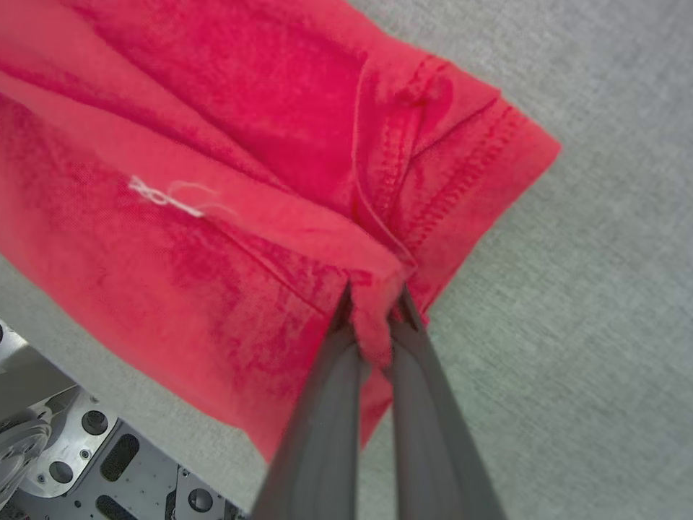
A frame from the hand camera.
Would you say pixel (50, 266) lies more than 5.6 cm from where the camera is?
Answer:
yes
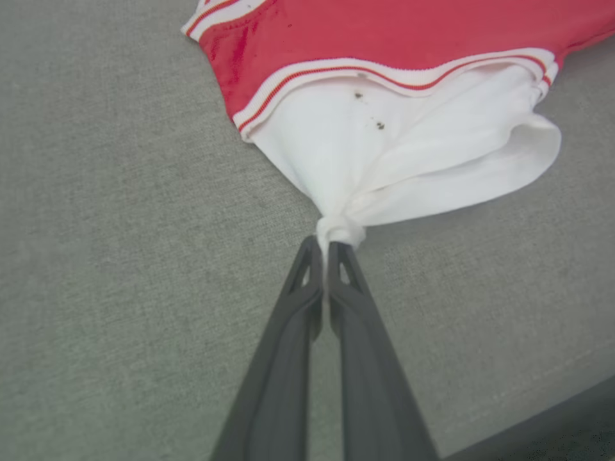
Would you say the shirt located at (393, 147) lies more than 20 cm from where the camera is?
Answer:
no
